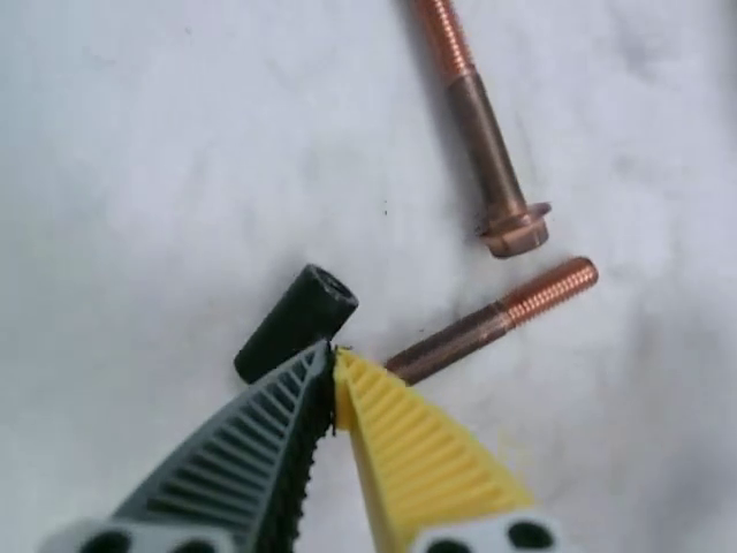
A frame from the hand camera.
I'd like to know the distance between the copper bolt near (x=496, y=324) and the surface at (x=182, y=316). (Unit: cm)
That's roughly 9.0 cm.

I'd like to know the distance between the surface at (x=599, y=254) and the surface at (x=204, y=536). (Unit: cm)
That's roughly 12.6 cm.

I'd like to know the distance between the surface at (x=369, y=148) and the surface at (x=372, y=108). (Unit: cm)
That's roughly 1.0 cm.

I'd like to know the distance between the surface at (x=334, y=273) and the surface at (x=88, y=369). (Unit: cm)
That's roughly 7.9 cm.

what is distance of the copper bolt near (x=496, y=324) to the camera
(Unit: cm)
14.2 cm.

Tell me how far into the scene the surface at (x=88, y=369) sits, measured from the camera. (Unit: cm)
15.5 cm, roughly.

closer to camera: the surface at (x=204, y=536) or the surface at (x=599, y=254)?
It looks like the surface at (x=204, y=536) is nearer.

What distance separates the surface at (x=334, y=273) from the camera? (Unit: cm)
Somewhere near 15.0 cm.

